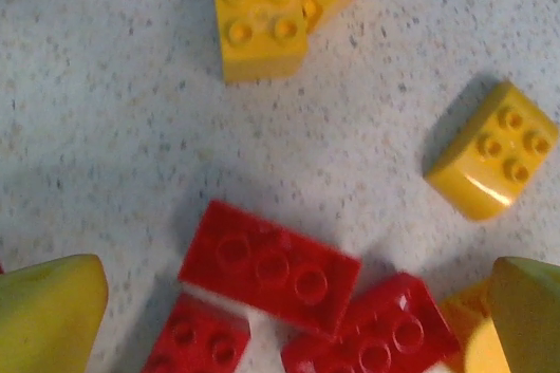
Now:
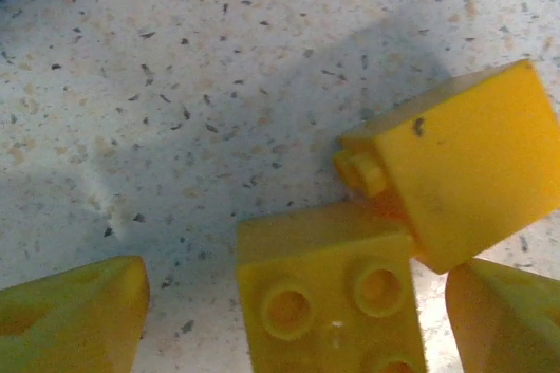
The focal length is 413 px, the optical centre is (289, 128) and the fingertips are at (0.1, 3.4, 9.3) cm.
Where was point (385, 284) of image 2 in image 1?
out of view
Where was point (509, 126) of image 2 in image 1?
out of view
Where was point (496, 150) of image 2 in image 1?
out of view
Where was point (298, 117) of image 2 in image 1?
out of view
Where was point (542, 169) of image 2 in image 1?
out of view
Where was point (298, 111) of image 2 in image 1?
out of view
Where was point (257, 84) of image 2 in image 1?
out of view
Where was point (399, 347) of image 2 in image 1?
[290, 16]
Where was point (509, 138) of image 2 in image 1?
out of view
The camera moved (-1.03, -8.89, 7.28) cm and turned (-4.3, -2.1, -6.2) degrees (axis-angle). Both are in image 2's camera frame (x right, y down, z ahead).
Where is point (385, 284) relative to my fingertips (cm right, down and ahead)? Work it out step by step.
In image 1: out of view, so can't triangulate
Estimated depth ≈ 7.4 cm
Right of the camera = (x - centre x) × depth / focal length = (385 - 289) × 7.4 / 413 = 1.7 cm
Down from the camera = (y - centre y) × depth / focal length = (284 - 128) × 7.4 / 413 = 2.8 cm
From the fingertips = (right, down, depth) - fingertips = (1.7, 2.8, 7.4) - (0.1, 3.4, 9.3) = (1.6, -0.6, -1.9) cm
Is that point where the fingertips would close? maybe
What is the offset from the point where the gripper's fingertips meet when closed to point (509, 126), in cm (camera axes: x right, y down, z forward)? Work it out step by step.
In image 1: out of view, so can't triangulate
Estimated depth ≈ 8.4 cm
Right of the camera = (x - centre x) × depth / focal length = (509 - 289) × 8.4 / 413 = 4.5 cm
Down from the camera = (y - centre y) × depth / focal length = (126 - 128) × 8.4 / 413 = 0.0 cm
From the fingertips = (right, down, depth) - fingertips = (4.5, 0.0, 8.4) - (0.1, 3.4, 9.3) = (4.4, -3.4, -0.9) cm
Is that point where the fingertips would close? no
